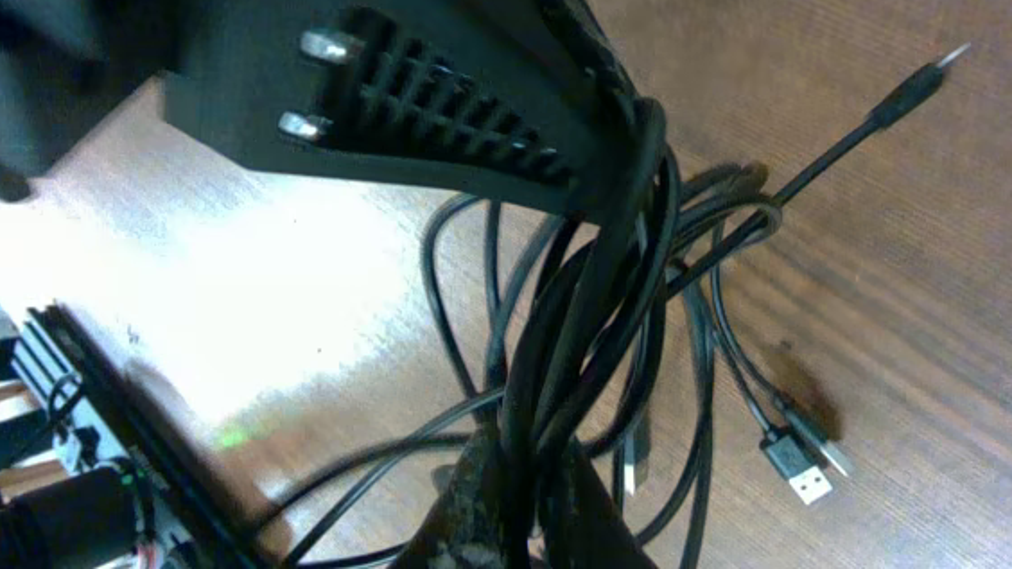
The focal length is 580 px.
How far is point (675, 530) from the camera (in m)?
0.254
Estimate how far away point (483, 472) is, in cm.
7.4
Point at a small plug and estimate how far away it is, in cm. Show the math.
Pixel: (781, 446)
Edge pixels: (771, 431), (818, 497)
Apparent size = √((818 − 771)² + (497 − 431)²) = 81 px
Physical size ≈ 3.0 cm
Distance from the camera = focal length × physical size / apparent size = 580 × 3.0 / 81 = 21.5 cm
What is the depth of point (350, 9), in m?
0.080
